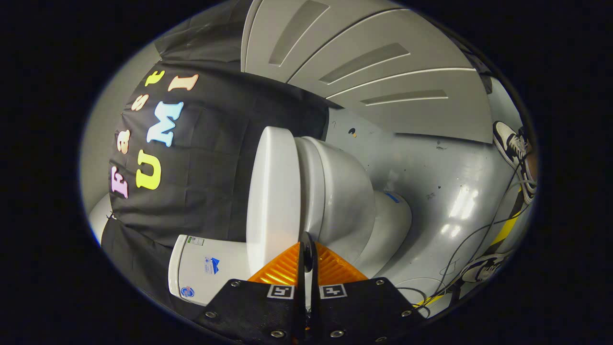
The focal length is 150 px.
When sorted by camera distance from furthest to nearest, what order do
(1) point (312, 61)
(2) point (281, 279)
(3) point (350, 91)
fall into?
(3) point (350, 91)
(1) point (312, 61)
(2) point (281, 279)

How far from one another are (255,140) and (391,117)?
903mm

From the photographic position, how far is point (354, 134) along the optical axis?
0.897 metres

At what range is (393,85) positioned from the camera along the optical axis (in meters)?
0.215

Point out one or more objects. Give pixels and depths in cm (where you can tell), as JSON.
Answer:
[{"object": "ceramic toilet lid", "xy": [274, 191]}, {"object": "scuffed floor", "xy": [440, 173], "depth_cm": 39.5}]

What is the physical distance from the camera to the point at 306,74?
278 mm

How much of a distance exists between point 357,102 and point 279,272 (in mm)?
439

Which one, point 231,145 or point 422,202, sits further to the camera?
point 231,145

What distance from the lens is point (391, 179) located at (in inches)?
23.30

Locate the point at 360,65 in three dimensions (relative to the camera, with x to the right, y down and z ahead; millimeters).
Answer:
(88, -221, 191)

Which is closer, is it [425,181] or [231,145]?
[425,181]

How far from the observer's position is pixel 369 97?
30.7 cm

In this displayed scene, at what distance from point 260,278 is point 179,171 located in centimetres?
114.4

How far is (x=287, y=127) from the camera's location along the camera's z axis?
1.106m

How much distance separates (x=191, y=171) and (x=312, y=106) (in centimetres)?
110.4

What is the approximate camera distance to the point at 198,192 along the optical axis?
87.4cm

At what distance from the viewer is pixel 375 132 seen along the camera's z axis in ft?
2.414

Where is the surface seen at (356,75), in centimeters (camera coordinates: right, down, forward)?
(8.9, -22.5, 23.1)
